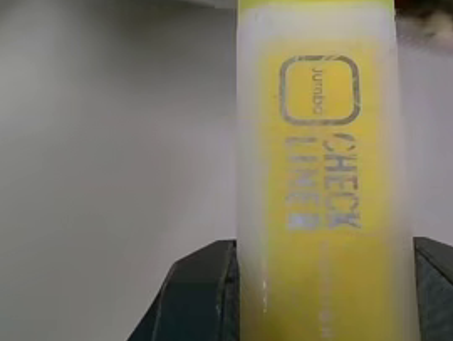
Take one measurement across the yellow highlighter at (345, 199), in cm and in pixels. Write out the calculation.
Actual size ≈ 2.3 cm
Endpoints: (240, 203), (404, 198)
Size in pixels = √((404 - 240)² + (203 - 198)²) = 164 px
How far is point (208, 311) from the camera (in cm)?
7.2
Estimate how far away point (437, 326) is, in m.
0.080
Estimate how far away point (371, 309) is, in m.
0.086
